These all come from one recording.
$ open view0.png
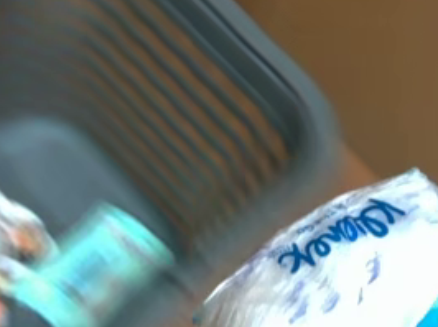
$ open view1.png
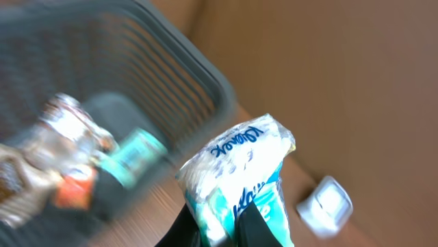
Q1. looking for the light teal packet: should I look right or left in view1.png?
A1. left

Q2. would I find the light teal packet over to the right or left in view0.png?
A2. left

